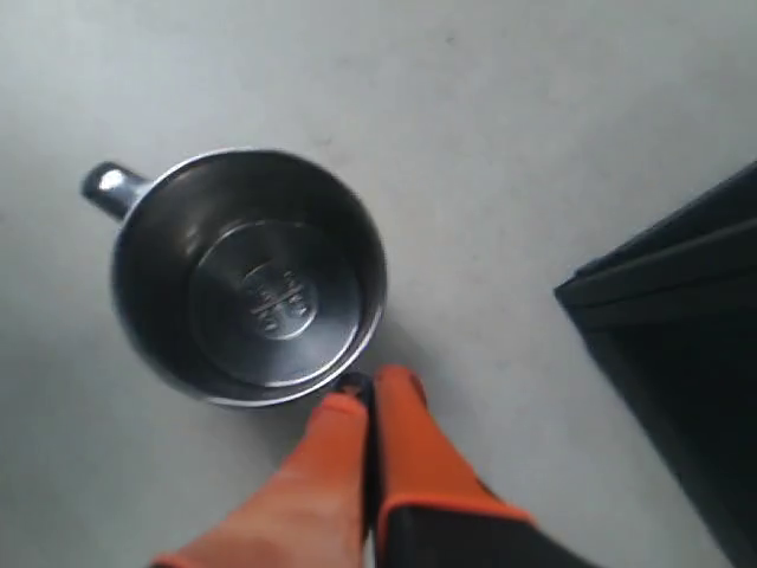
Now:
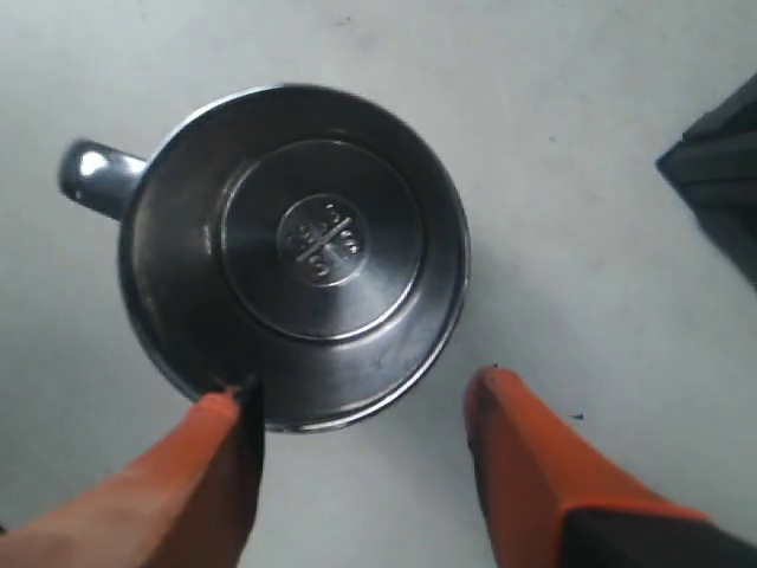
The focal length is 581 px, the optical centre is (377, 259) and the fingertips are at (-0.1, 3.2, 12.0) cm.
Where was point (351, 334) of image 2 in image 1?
[289, 383]
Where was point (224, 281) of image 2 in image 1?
[182, 316]
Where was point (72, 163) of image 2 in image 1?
[95, 179]
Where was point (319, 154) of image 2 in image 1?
[287, 232]
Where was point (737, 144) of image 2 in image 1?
[606, 272]
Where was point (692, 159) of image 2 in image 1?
[577, 287]
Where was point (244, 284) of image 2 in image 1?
[199, 324]
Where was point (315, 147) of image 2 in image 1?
[285, 224]
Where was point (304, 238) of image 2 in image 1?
[261, 295]
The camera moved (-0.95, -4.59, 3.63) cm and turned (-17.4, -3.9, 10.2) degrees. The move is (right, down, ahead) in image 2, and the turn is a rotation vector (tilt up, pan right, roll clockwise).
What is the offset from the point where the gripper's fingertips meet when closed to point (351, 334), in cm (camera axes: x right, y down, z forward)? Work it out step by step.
Same point in image 1: (289, 383)
Lens distortion: small
With the camera's turn undone = (289, 383) rotated by (17.4, 3.9, -10.2) degrees = (338, 215)
Shift in y = 215 − 334 = -119 px
Pixels from centre = 215 − 259 = -44 px
Depth = (focal length × move down − pixels from centre × move ahead) ÷ shift = (581 × (-4.59) − (-44) × 3.63) ÷ (-119) = (-2666.79 − (-159.72)) ÷ (-119) = -2507.07 ÷ (-119) = 21.1 cm
Right of the camera = (x − centre x) × depth ÷ focal length = (351 − 377) × 21.1 ÷ 581 = -0.9 cm
Down from the camera = (y − centre y) × depth ÷ focal length = (334 − 259) × 21.1 ÷ 581 = 2.7 cm
From the fingertips = (right, down, depth) − fingertips = (-0.9, 2.7, 21.1) − (-0.1, 3.2, 12.0) = (-0.8, -0.5, 9.1) cm
Between the fingers? no
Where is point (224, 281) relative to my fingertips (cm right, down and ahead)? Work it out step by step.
Same point in image 1: (182, 316)
Lens distortion: small
With the camera's turn undone = (182, 316) rotated by (17.4, 3.9, -10.2) degrees = (221, 169)
Shift in y = 169 − 281 = -112 px
Pixels from centre = 169 − 259 = -90 px
Depth = (focal length × move down − pixels from centre × move ahead) ÷ shift = (581 × (-4.59) − (-90) × 3.63) ÷ (-112) = (-2666.79 − (-326.7)) ÷ (-112) = -2340.09 ÷ (-112) = 20.9 cm
Right of the camera = (x − centre x) × depth ÷ focal length = (224 − 377) × 20.9 ÷ 581 = -5.5 cm
Down from the camera = (y − centre y) × depth ÷ focal length = (281 − 259) × 20.9 ÷ 581 = 0.8 cm
From the fingertips = (right, down, depth) − fingertips = (-5.5, 0.8, 20.9) − (-0.1, 3.2, 12.0) = (-5.4, -2.4, 8.9) cm
Between the fingers? no
